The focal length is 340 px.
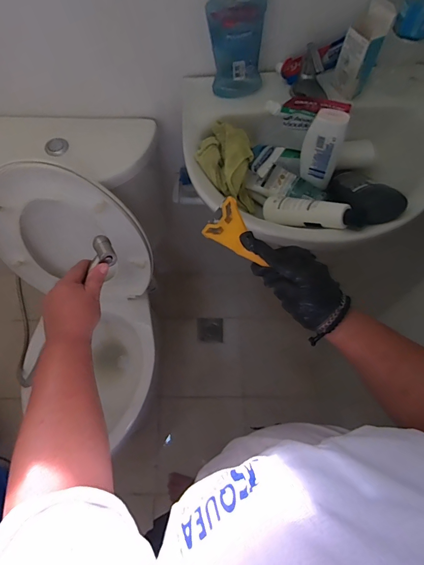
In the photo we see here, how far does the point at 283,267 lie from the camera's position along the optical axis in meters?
0.408

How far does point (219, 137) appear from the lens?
60.4 centimetres

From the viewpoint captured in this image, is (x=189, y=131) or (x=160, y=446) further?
(x=160, y=446)

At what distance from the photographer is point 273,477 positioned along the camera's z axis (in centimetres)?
24.2

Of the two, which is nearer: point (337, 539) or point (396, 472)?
point (337, 539)

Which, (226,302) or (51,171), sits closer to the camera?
(51,171)

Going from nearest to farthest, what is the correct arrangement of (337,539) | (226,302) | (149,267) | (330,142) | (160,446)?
(337,539) → (330,142) → (149,267) → (160,446) → (226,302)

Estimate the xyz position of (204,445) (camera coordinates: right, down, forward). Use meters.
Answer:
(-0.027, 0.565, 1.196)

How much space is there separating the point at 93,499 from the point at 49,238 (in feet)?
2.046

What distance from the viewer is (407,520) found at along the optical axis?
19.2cm

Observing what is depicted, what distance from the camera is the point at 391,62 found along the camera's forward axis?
0.624m

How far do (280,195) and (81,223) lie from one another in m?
0.423

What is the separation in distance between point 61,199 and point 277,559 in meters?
0.674

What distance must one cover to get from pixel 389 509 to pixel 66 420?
26.9cm

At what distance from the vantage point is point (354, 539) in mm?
182

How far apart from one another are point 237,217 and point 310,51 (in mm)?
380

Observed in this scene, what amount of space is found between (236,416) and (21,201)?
953mm

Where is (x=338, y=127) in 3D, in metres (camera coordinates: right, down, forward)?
(0.203, -0.249, 0.552)

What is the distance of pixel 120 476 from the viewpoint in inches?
38.44

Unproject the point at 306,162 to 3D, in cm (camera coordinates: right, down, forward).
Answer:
(17.1, -21.8, 62.6)

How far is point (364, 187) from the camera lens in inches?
22.33

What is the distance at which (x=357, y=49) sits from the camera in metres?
0.580

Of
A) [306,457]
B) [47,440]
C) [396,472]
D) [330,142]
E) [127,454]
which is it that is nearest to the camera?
[396,472]
